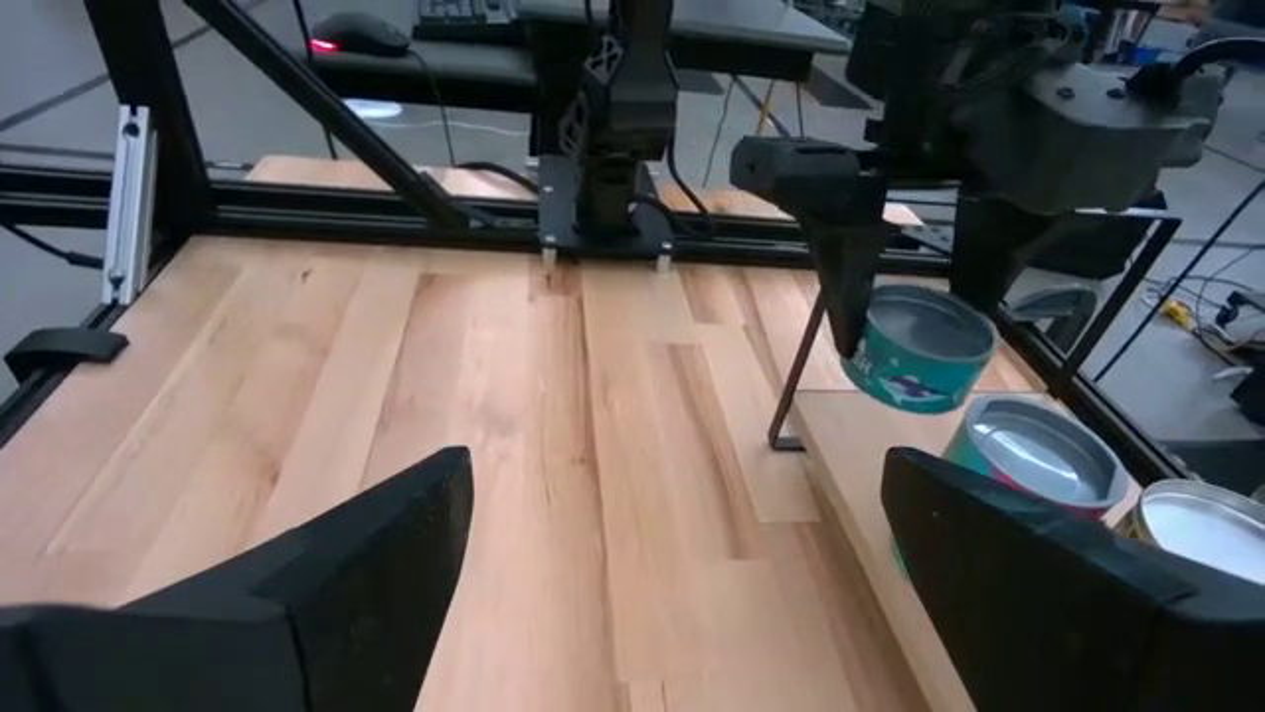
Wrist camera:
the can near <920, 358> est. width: 0.056 m
